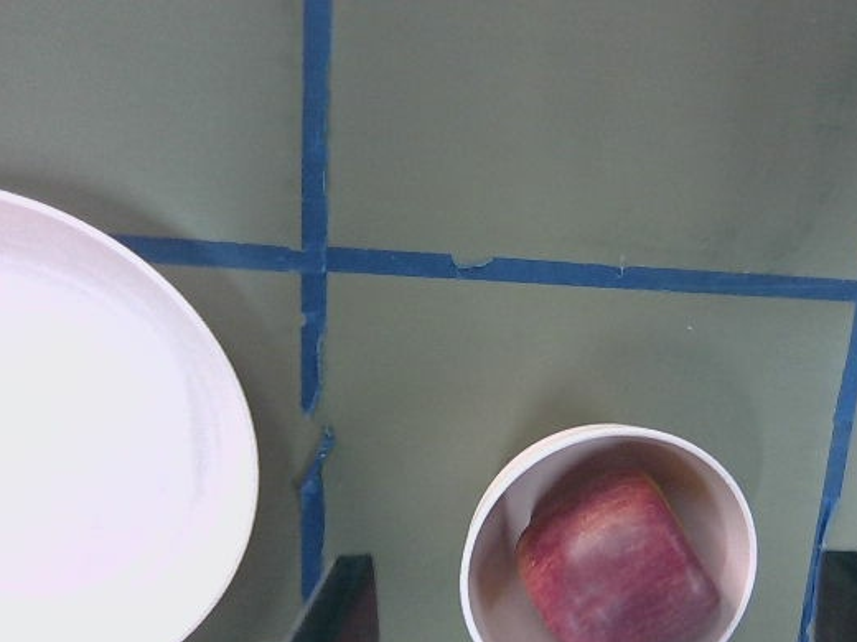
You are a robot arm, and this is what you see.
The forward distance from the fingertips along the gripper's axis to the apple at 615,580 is 11 centimeters.
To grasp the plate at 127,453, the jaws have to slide left.
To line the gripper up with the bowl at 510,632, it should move 3 centimeters to the left and 9 centimeters down.
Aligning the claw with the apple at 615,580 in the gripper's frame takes 1 centimeter to the right and 5 centimeters down.
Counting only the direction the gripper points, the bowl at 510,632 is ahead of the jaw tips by 13 centimeters.
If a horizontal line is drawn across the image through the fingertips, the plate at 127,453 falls above it.
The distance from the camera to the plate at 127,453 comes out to 30 centimeters.
